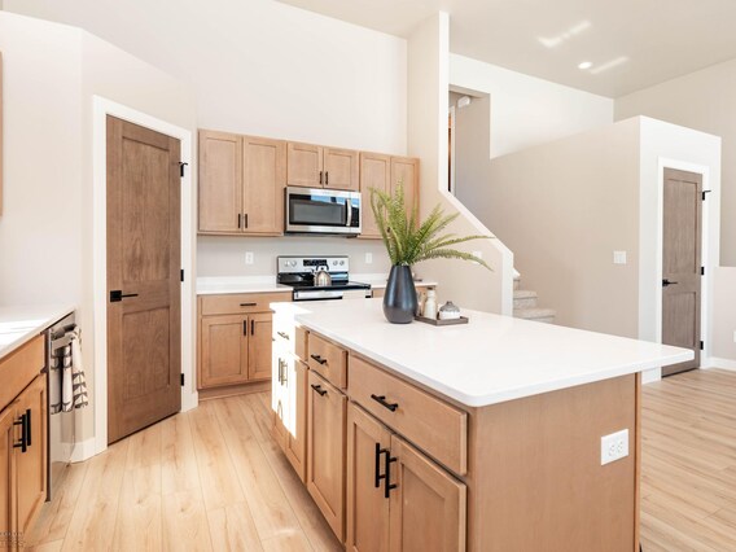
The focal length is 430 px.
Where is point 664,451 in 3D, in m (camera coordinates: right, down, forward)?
(1.82, 1.08, 2.67)

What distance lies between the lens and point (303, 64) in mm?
4519

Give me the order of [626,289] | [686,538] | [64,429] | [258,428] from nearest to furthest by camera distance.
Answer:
1. [686,538]
2. [64,429]
3. [258,428]
4. [626,289]

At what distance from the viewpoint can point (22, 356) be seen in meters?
1.59

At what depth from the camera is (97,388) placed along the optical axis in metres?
2.57

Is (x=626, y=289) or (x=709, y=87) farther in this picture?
(x=709, y=87)

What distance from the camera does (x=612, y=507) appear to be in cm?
127

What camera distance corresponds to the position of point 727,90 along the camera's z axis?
5407 mm

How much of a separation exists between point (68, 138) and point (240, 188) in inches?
59.0

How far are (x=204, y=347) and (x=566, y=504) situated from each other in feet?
9.71

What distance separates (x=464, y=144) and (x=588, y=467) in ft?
18.9

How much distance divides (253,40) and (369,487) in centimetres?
430

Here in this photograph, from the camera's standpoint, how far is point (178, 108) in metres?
3.16

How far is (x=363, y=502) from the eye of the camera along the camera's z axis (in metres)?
1.46

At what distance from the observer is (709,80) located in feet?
18.3

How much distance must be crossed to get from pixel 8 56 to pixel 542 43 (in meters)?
5.20

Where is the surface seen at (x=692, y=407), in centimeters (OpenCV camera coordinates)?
(260, 105, 348)

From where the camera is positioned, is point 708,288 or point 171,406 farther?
point 708,288

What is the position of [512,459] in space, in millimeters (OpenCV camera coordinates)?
(353, 448, 1055)

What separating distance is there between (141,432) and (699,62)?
7.34 metres

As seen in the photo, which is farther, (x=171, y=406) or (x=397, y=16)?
(x=397, y=16)

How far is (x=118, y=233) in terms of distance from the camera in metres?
2.69

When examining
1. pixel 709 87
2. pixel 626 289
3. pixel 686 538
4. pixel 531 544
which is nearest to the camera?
pixel 531 544
